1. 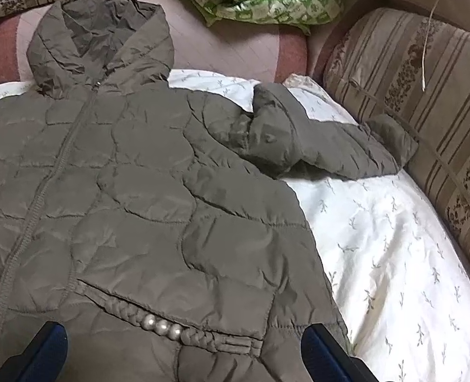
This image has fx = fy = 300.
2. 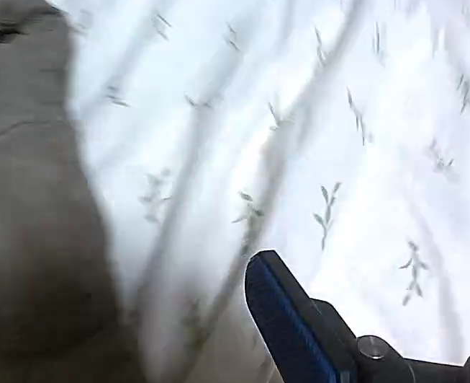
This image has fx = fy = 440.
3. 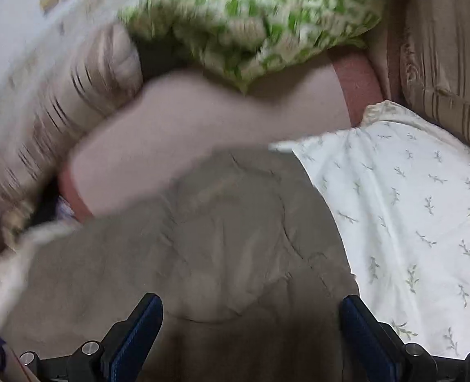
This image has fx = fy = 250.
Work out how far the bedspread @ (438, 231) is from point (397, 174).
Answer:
115 mm
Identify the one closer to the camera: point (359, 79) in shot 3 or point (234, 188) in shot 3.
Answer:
Point (234, 188) in shot 3
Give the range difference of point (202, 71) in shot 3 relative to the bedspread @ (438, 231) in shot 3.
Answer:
289 mm
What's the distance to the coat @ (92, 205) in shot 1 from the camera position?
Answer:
256 mm
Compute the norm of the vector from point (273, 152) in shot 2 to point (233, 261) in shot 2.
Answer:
50 mm
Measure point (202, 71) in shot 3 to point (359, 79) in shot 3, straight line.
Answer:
328 mm
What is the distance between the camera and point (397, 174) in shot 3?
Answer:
299 mm
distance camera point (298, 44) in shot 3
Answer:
342 mm
